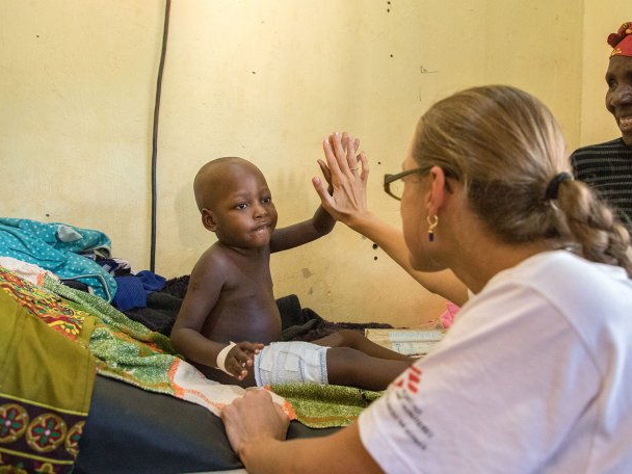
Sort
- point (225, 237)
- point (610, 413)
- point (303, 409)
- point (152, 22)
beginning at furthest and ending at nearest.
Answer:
point (152, 22) → point (225, 237) → point (303, 409) → point (610, 413)

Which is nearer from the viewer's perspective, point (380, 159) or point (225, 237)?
point (225, 237)

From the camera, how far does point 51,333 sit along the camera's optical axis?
1.38m

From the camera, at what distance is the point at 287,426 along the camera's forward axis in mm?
1453

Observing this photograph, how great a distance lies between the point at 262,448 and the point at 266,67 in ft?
5.59

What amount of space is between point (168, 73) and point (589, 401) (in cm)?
213

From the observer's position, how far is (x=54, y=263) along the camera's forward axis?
2225 millimetres

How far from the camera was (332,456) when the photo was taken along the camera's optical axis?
36.2 inches

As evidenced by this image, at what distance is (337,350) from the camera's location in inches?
72.3

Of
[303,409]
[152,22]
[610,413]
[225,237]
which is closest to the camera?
[610,413]

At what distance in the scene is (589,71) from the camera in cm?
267

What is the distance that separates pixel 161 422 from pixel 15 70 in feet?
5.47

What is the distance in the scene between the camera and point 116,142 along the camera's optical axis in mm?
2501

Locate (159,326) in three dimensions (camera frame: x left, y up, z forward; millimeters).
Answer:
(507, -292, 2108)

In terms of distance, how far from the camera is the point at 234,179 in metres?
1.98

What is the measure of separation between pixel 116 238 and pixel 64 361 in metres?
1.24

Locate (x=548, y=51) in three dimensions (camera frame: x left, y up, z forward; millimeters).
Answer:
(-1001, 800, 2702)

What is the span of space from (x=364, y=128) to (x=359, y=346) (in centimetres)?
98

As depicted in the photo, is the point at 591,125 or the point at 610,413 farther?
the point at 591,125

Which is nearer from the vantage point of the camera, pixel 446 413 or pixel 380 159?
pixel 446 413

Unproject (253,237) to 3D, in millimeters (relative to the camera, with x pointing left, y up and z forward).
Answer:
(193, -2, 1983)

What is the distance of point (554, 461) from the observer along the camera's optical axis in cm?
79

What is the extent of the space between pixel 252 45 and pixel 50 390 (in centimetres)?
166
